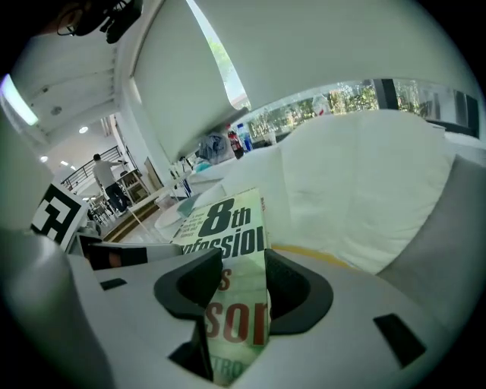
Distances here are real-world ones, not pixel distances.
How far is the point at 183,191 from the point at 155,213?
1.189 meters

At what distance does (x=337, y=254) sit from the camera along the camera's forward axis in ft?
0.692

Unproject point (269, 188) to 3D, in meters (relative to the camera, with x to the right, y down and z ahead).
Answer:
(0.088, -0.013, 0.351)

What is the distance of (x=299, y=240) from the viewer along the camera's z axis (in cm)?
29.0

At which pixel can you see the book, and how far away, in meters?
[228,229], 0.138 meters

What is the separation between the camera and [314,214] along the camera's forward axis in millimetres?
263

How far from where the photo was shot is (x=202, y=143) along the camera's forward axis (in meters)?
0.928

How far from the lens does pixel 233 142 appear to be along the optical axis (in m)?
0.738

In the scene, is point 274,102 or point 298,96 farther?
point 274,102

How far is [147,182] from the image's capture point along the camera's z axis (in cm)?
245.8

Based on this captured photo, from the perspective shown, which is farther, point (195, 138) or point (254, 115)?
point (195, 138)

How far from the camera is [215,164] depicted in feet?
3.128

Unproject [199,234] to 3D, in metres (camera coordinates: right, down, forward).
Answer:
(-0.057, 0.058, 0.147)

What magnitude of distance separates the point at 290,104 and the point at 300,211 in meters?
0.592

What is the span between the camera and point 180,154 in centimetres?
140.1

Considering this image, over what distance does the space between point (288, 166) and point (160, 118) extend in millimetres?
1781

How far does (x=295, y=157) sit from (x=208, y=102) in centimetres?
78.8

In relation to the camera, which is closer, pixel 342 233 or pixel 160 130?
pixel 342 233
